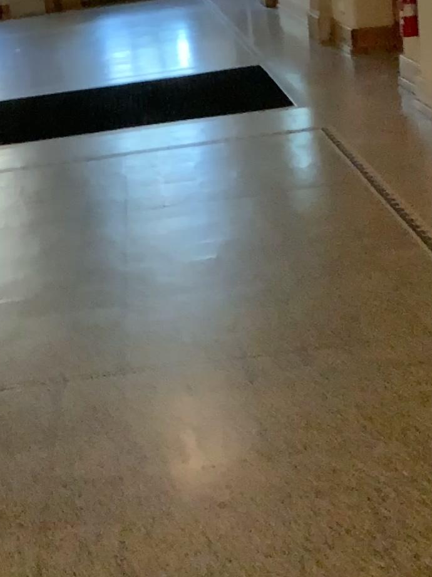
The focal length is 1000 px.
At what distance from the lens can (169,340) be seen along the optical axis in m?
3.48

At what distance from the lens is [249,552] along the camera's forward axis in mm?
2374

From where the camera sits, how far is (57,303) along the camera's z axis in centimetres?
390

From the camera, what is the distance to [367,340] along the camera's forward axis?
3312mm

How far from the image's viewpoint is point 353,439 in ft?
9.07

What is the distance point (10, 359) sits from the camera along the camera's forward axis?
347 centimetres

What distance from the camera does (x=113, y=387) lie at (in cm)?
320

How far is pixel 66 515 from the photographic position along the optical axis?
2.58 metres

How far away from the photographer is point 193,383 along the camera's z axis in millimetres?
3172
